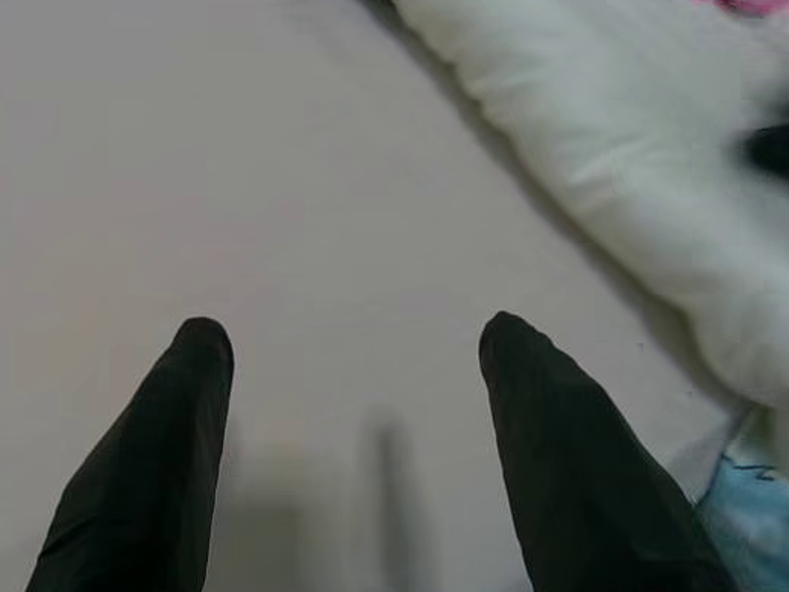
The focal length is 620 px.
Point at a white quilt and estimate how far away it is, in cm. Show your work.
Position in the image: (625, 87)
Edges: (545, 187), (729, 17)
Apparent size = √((729 − 545)² + (187 − 17)²) = 251 px
Physical size ≈ 9.7 cm
Depth = focal length × physical size / apparent size = 620 × 9.7 / 251 = 24.0 cm
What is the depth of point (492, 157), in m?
0.264
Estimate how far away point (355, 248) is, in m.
0.243
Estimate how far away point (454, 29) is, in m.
0.264
